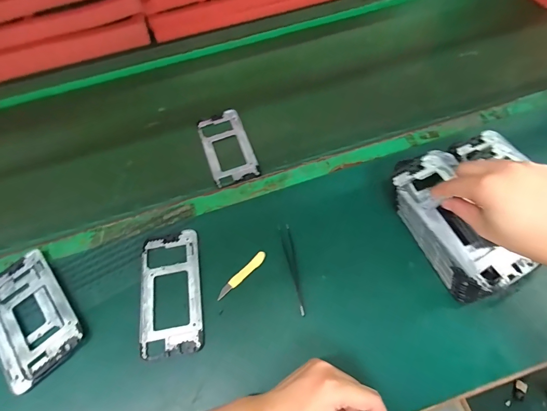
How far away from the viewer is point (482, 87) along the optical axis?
56.3 centimetres

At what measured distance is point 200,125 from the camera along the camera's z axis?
558 millimetres

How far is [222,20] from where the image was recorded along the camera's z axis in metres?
0.685

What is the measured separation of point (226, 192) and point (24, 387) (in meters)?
0.336

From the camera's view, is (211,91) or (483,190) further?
(211,91)

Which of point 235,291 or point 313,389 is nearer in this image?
point 313,389

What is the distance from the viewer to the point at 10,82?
0.624 meters

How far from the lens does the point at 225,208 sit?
45.6 cm

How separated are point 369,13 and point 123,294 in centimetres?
75.1

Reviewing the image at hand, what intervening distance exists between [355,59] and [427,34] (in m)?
0.170

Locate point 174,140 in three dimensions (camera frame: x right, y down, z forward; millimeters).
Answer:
(-176, -115, 552)

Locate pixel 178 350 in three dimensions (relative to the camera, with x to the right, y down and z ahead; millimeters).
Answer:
(-112, 171, 367)

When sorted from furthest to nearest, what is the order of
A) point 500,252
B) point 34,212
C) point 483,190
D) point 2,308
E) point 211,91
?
1. point 211,91
2. point 34,212
3. point 2,308
4. point 500,252
5. point 483,190

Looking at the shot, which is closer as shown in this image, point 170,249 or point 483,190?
point 483,190

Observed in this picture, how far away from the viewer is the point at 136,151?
1.783 ft

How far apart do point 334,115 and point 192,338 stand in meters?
0.426

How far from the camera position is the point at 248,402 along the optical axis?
0.304 m

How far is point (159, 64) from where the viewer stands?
0.676 meters

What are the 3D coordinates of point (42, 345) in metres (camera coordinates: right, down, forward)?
(-0.277, 0.168, 0.373)

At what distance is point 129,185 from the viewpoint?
1.708 feet

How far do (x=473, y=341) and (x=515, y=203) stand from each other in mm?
182

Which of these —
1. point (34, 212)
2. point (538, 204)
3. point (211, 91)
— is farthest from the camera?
point (211, 91)

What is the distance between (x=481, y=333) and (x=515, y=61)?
518 millimetres
